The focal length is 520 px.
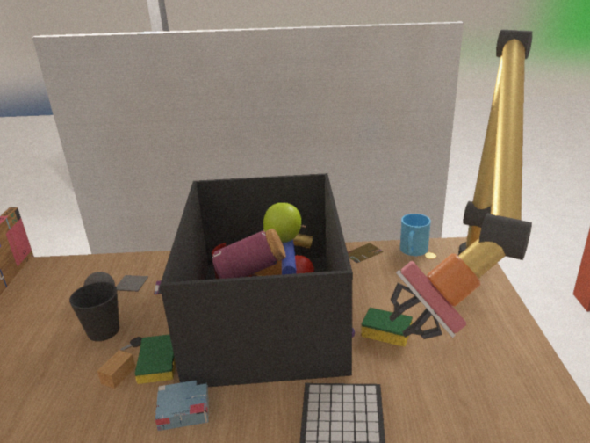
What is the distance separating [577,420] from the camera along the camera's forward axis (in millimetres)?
809

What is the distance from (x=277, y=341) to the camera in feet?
2.87

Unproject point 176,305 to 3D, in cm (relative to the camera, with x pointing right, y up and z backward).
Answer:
(-18.7, -13.2, -83.1)

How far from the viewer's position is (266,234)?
0.91m

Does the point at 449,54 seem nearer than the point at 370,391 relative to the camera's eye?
No

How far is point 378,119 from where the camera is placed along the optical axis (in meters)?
1.55

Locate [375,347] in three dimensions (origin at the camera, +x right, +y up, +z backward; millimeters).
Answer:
(153, -239, -981)

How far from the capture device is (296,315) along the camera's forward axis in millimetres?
852

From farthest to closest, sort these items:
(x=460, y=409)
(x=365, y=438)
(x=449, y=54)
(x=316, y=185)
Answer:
(x=449, y=54) > (x=316, y=185) > (x=460, y=409) > (x=365, y=438)

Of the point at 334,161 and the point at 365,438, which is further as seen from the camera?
the point at 334,161

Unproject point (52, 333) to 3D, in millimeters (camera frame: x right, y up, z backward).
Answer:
(-487, -225, -1069)

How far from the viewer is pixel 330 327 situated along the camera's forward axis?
2.843 feet

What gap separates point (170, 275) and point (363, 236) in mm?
981

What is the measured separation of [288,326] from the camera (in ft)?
2.83

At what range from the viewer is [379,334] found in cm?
98.6

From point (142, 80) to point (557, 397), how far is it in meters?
1.28

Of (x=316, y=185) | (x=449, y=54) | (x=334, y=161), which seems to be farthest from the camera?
(x=334, y=161)

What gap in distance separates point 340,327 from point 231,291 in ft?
0.63

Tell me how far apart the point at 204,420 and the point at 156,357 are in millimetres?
167

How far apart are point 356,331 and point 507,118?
487 millimetres

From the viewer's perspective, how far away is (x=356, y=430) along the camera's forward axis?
798 mm

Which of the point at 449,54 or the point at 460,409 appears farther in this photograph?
the point at 449,54

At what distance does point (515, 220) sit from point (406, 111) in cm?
87.4
